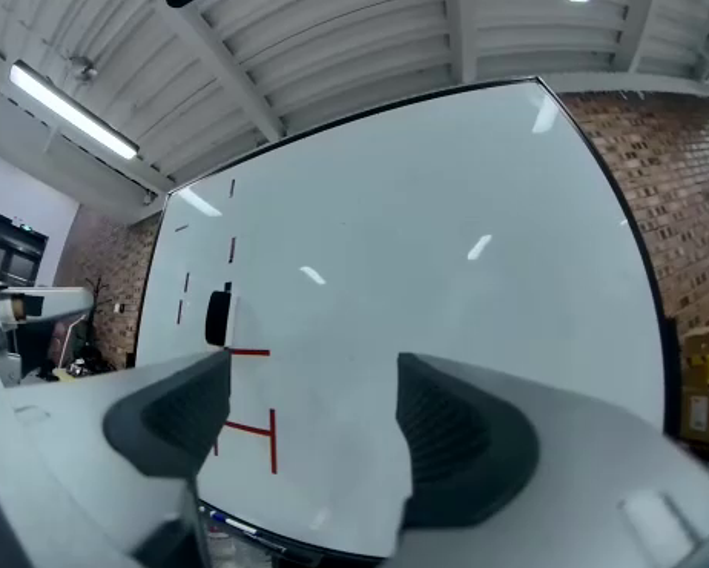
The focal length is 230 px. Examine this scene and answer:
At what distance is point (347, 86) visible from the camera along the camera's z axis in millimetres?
1370

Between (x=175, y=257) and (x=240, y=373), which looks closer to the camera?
(x=240, y=373)

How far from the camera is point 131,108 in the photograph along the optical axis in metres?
1.004

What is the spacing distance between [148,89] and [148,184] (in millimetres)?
1166

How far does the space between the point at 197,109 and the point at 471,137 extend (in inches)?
80.98

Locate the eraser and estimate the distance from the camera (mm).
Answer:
[220,315], 419 mm

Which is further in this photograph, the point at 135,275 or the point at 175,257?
the point at 135,275

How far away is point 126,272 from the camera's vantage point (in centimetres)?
179.3

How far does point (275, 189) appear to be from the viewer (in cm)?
49.0

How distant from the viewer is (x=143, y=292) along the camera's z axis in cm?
55.4

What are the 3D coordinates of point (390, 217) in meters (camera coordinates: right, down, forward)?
(0.066, -0.116, 0.402)

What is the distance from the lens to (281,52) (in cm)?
102.2

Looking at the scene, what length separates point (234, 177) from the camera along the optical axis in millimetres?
547

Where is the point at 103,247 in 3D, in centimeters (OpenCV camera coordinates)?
(-360.4, -35.1, 216.8)

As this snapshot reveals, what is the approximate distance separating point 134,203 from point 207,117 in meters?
1.569

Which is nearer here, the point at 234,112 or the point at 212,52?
the point at 212,52

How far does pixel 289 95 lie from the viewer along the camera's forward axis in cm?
136.4

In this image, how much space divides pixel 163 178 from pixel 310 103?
1.900 meters
